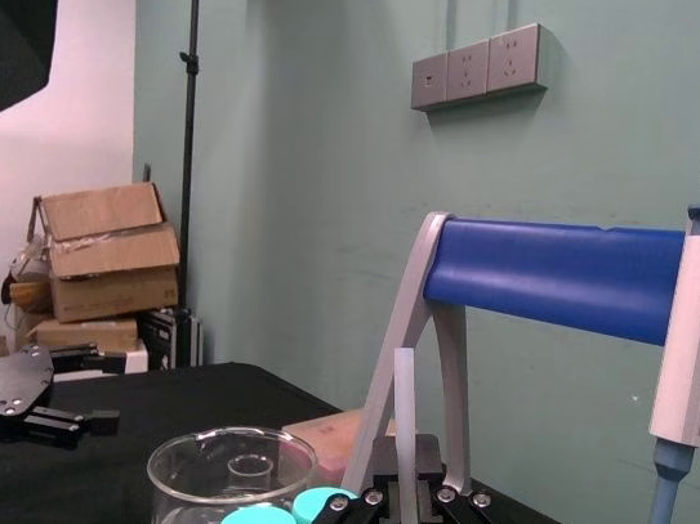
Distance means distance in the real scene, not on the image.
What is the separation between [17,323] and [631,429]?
2.376 metres

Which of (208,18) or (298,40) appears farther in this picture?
(208,18)

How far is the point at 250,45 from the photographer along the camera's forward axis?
5.146 ft

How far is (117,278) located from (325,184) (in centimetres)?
97.7

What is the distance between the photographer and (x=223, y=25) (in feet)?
5.669

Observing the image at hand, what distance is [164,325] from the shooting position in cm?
175.5

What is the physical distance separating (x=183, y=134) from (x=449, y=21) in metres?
1.445

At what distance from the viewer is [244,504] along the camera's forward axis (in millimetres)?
246

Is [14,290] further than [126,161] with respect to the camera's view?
No

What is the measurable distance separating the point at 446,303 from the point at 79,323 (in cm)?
169.4

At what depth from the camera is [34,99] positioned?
2.418 m

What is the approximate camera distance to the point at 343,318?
1.177 m

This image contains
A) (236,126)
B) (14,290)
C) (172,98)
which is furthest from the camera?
(172,98)

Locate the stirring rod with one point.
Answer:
(404, 404)

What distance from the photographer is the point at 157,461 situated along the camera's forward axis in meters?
0.286

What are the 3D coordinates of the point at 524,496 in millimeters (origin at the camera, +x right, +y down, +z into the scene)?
(276, 373, 784)

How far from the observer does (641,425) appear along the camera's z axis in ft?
2.102

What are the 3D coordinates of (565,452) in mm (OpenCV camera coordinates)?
(317, 282, 726)
